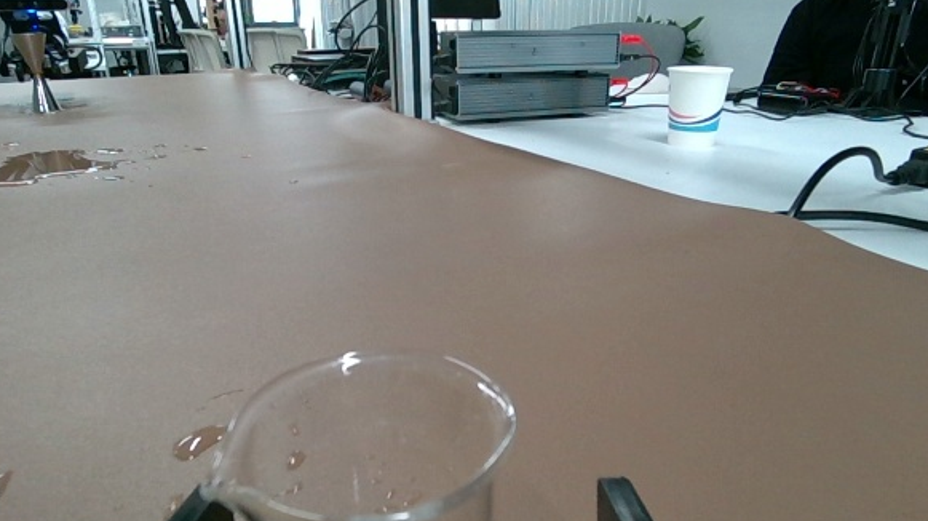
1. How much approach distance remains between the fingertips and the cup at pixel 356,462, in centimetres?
1.3 cm
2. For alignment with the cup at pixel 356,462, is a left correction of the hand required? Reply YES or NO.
YES
